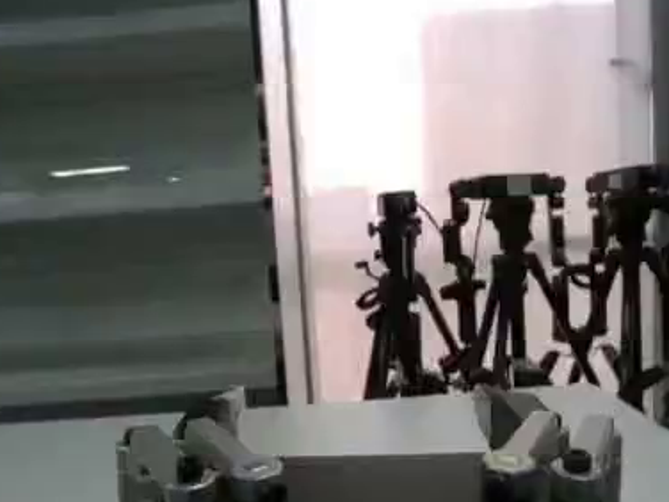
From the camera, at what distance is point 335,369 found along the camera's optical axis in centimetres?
167.7

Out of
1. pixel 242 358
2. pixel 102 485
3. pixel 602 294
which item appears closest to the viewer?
pixel 102 485

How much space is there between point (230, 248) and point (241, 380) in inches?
17.70

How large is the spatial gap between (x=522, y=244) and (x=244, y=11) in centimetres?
75.2

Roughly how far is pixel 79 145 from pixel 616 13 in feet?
5.042

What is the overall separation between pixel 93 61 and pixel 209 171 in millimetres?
367

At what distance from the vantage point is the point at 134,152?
154.4cm

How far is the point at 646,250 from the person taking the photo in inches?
50.07

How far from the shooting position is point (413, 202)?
1.171 meters

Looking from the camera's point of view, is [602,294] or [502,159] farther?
[502,159]

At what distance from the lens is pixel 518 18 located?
5.594ft

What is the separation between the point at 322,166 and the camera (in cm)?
168.8

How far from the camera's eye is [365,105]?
5.567ft

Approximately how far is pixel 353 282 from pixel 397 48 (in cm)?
67.3

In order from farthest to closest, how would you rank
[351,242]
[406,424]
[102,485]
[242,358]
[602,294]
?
[351,242] → [602,294] → [242,358] → [406,424] → [102,485]

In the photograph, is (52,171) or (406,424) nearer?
(406,424)

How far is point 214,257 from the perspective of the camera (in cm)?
150.5

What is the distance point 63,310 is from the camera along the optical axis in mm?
1521

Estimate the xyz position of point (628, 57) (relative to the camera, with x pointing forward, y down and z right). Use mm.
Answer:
(1709, -560, 857)

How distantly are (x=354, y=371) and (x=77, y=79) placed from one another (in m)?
1.036

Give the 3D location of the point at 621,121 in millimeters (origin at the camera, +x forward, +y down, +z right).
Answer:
(1717, -377, 843)

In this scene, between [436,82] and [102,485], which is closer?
[102,485]

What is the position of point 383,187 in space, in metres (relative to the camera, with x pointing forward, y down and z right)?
(1.690, -0.178, 0.141)
